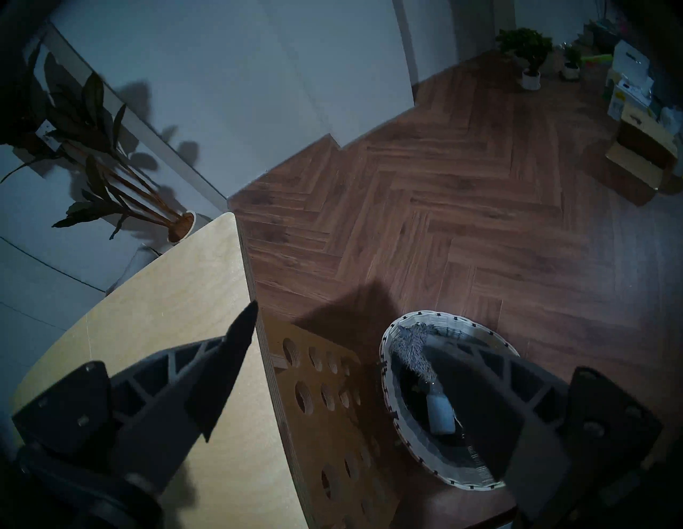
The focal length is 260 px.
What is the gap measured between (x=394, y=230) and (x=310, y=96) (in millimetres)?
886

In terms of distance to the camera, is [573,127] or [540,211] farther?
[573,127]

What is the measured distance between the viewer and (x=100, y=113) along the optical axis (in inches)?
32.30

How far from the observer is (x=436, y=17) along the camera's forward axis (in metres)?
1.192

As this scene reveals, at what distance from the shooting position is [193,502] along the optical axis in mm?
200

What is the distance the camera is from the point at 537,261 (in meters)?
0.856

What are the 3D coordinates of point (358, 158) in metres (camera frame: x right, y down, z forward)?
(0.111, -0.576, 1.378)

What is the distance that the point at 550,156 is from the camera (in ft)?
3.257

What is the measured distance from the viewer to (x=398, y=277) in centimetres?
101.0

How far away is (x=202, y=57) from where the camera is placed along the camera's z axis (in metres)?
1.018

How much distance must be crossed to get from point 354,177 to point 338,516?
1292 millimetres

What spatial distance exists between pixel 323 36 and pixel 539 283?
130.4 cm

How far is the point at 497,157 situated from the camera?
3.555 ft

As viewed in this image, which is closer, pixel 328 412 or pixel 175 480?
pixel 175 480

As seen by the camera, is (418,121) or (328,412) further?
(418,121)

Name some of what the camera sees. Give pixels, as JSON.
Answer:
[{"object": "clear spray bottle", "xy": [439, 413]}]

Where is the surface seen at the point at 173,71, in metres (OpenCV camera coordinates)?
(-0.762, -0.901, 1.011)

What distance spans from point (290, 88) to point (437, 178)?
90.2cm
